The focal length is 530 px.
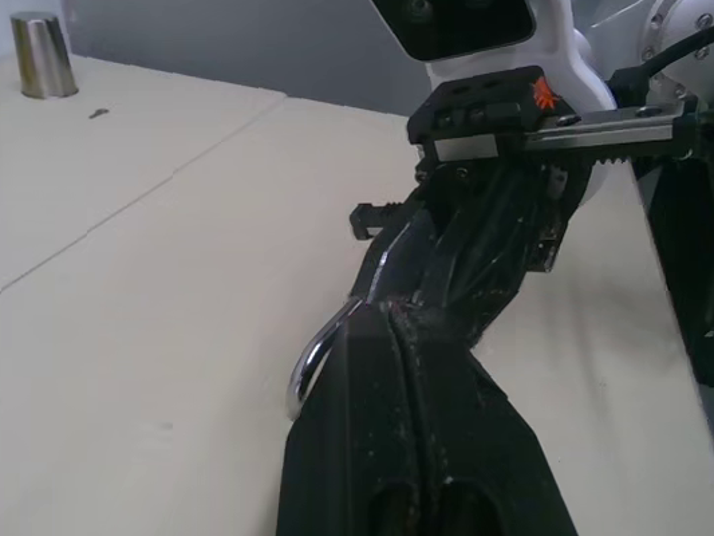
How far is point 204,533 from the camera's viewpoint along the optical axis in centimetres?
19.2

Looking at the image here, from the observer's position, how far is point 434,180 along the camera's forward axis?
6.17 inches

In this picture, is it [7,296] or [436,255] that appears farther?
[7,296]

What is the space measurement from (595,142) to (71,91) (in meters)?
0.60

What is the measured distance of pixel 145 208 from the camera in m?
0.39

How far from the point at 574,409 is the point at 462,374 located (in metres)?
0.21

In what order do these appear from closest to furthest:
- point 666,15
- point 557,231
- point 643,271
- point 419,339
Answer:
point 419,339
point 557,231
point 666,15
point 643,271

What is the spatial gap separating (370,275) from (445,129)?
0.06 m

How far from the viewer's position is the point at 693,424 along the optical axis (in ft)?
0.85

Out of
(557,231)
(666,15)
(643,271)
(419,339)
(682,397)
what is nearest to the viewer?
(419,339)

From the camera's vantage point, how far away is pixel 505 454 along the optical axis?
0.06 metres

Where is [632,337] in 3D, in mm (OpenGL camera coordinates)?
(161, -41, -308)

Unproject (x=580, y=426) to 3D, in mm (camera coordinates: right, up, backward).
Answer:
(105, -75, -248)

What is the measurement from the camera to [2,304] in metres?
0.29

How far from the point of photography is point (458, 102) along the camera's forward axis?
0.16 meters

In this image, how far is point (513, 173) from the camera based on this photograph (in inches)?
5.85

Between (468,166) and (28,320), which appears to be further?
(28,320)

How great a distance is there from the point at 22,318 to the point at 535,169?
0.894ft

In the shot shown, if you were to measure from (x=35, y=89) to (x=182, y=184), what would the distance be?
0.885 feet

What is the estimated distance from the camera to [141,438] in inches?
8.73

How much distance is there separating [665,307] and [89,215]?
395mm

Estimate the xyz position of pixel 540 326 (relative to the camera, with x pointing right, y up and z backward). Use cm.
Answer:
(10.6, -3.4, -30.6)
